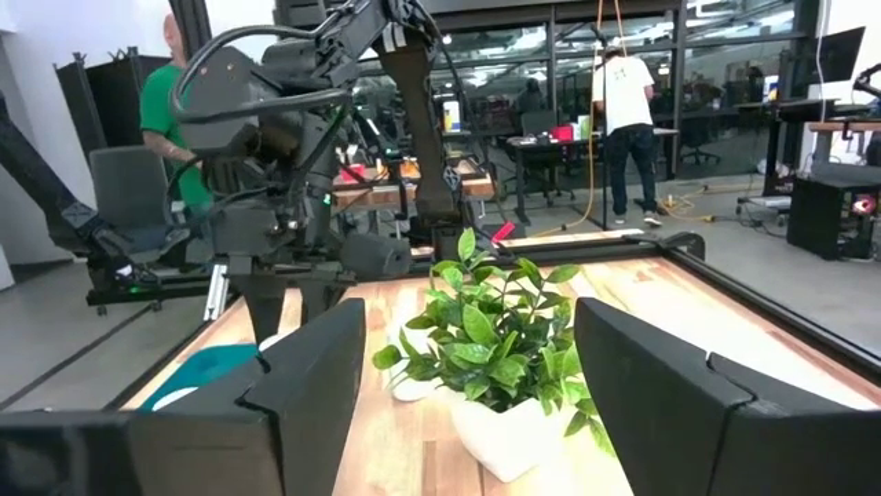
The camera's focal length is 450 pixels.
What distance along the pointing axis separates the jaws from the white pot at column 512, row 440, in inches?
About 6.3 inches.
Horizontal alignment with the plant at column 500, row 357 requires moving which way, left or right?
Right.
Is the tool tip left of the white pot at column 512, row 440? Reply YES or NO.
YES.
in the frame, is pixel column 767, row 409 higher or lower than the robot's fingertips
Lower.
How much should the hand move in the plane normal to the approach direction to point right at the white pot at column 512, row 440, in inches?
Right by 1.7 inches, down by 7.4 inches.
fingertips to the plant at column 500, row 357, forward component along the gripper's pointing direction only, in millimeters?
About 160 millimeters.
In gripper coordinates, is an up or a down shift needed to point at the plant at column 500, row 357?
Down.
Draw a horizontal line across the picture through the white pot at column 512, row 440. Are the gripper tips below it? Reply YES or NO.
NO.
